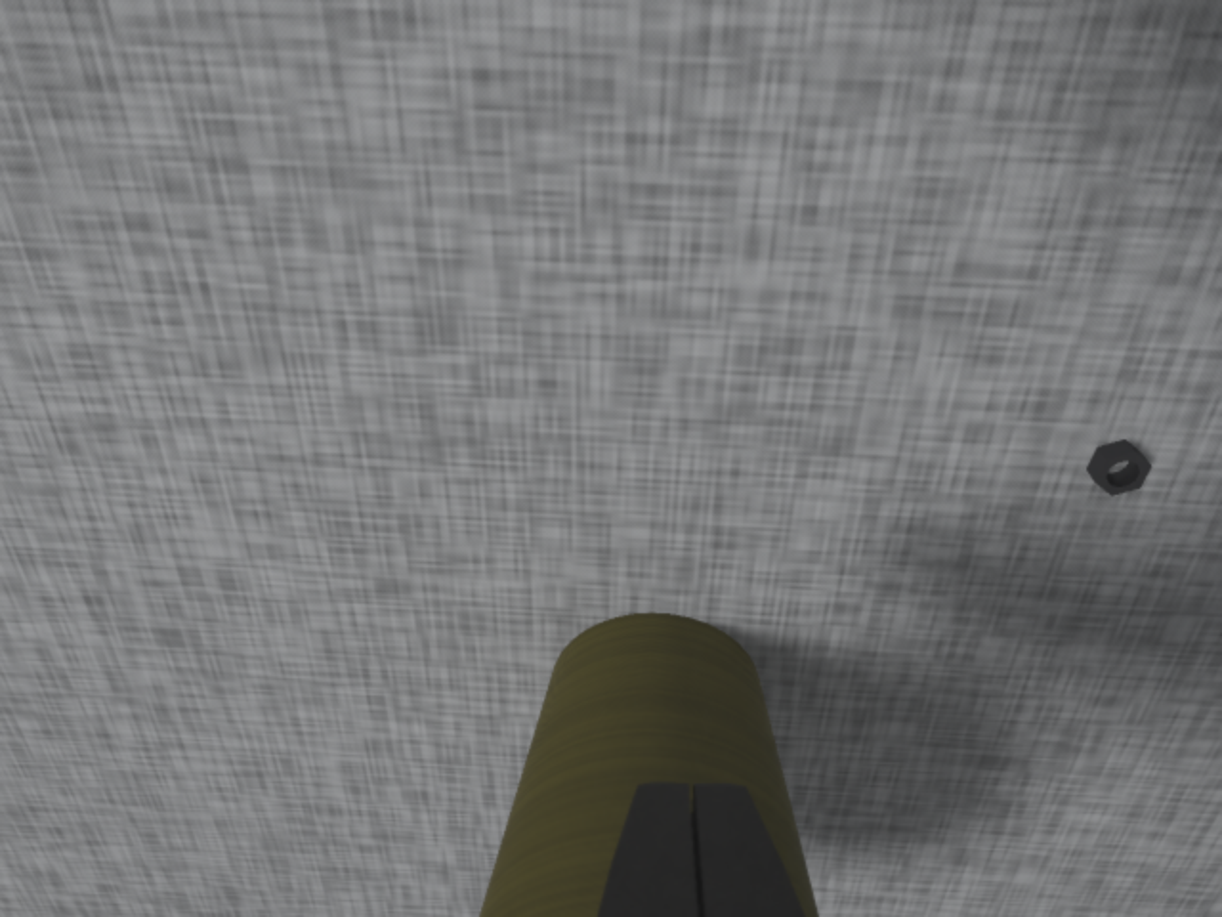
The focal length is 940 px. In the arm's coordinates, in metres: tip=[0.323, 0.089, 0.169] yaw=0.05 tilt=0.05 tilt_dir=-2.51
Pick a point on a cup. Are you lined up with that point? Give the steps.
Cup: pixel (627, 736)
Going straight down, the gripper lands at: (684, 454)
Error right in the picture: about -0.010 m
Error up in the picture: about -0.042 m
Picture right, in the arm's axes = (cos(yaw), sin(yaw)) = (cos(0.05), sin(0.05)) = (0.999, 0.050)
Picture up, in the arm's axes = (-sin(yaw), cos(yaw)) = (-0.050, 0.999)
Move = error right * picture right + error up * picture up = -0.010 * (0.999, 0.050) + (-0.042) * (-0.050, 0.999) = (-0.008, -0.042) m
Target = tip + move = (0.323, 0.089) + (-0.008, -0.042) = (0.315, 0.047) m
Length of the move = sqrt((-0.008)^2 + (-0.042)^2) = 0.043 m
Lined up (within 0.02 m)? 0.043 >= 0.02, so no
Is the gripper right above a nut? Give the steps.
Nut: pixel (1123, 476)
Going straight down, the gripper lands at: (684, 454)
Error right in the picture: about 0.091 m
Error up in the picture: about 0.000 m
Picture right, in the arm's axes = (cos(yaw), sin(yaw)) = (cos(0.05), sin(0.05)) = (0.999, 0.050)
Picture up, in the arm's axes = (-sin(yaw), cos(yaw)) = (-0.050, 0.999)
Move = error right * picture right + error up * picture up = 0.091 * (0.999, 0.050) + 0.000 * (-0.050, 0.999) = (0.091, 0.005) m
Target = tip + move = (0.323, 0.089) + (0.091, 0.005) = (0.414, 0.094) m
Length of the move = sqrt(0.091^2 + 0.005^2) = 0.091 m
Lined up (within 0.02 m)? 0.091 >= 0.02, so no
